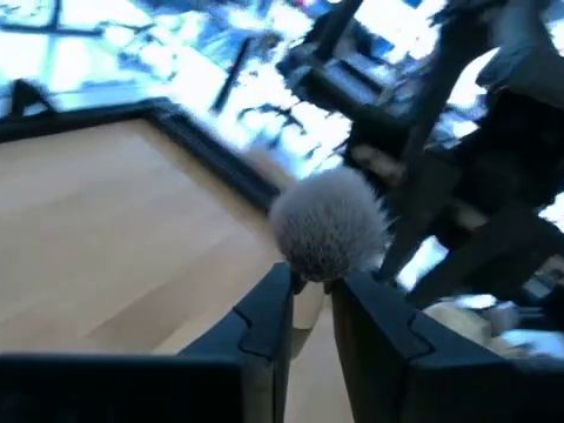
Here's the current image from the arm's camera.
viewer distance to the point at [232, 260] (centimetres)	45.8
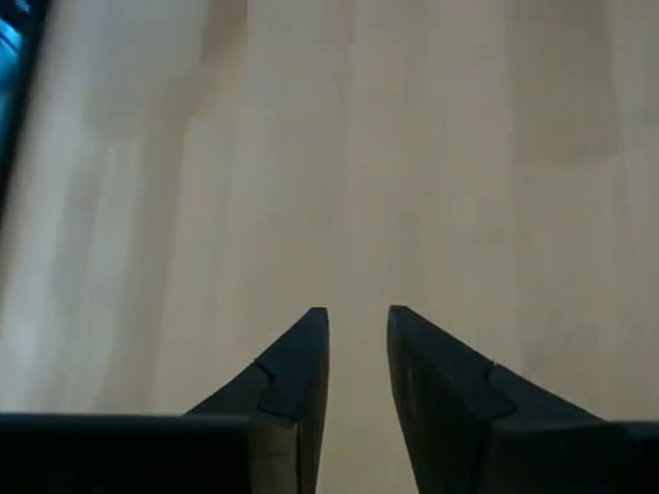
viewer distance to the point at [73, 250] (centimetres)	37.7
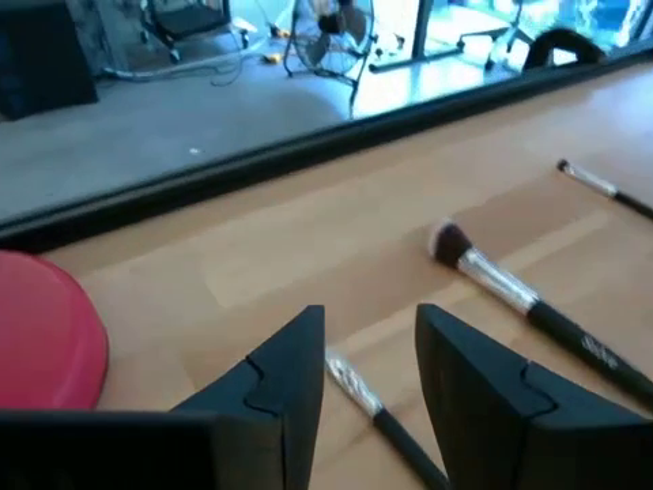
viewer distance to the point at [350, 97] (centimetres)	246.6
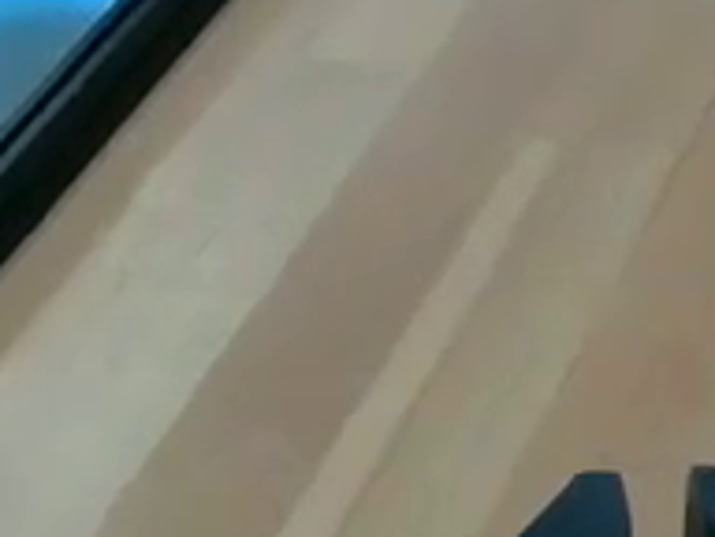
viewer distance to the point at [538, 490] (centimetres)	24.8
